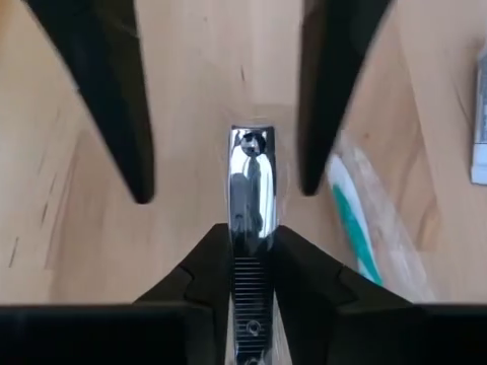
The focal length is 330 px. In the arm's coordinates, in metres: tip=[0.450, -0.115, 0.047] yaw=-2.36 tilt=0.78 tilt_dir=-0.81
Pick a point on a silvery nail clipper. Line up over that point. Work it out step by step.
Silvery nail clipper: at (250, 188)
Where the gripper would land: (252, 242)
Offset right in the picture ≈ -0.003 m
Offset up in the picture ≈ 0.010 m
Picture right, in the arm's axes = (cos(yaw), sin(yaw)) = (cos(-2.36), sin(-2.36)) = (-0.710, -0.704)
Picture up, in the arm's axes = (-sin(yaw), cos(yaw)) = (0.704, -0.710)
Move = offset right × picture right + offset up × picture up = -0.003 × (-0.710, -0.704) + 0.010 × (0.704, -0.710) = (0.009, -0.005) m
Target = tip + move = (0.450, -0.115) + (0.009, -0.005) = (0.459, -0.120) m
Length of the move = √(0.009² + (-0.005)²) = 0.010 m
Lined up to begin with (within 0.02 m)? 0.010 < 0.02, so yes
